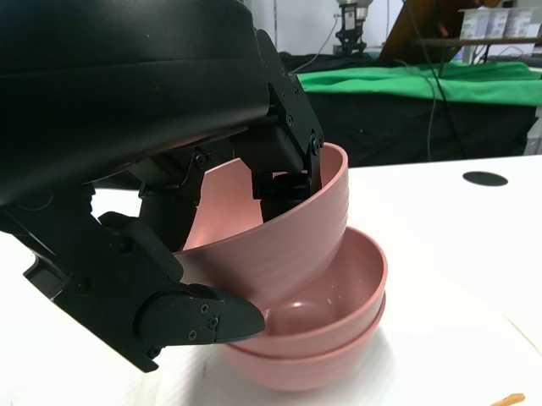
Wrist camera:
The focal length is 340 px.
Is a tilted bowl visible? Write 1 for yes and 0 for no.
1

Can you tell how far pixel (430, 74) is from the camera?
~79.3 centimetres

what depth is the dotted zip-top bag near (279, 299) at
No dotted zip-top bag in this image

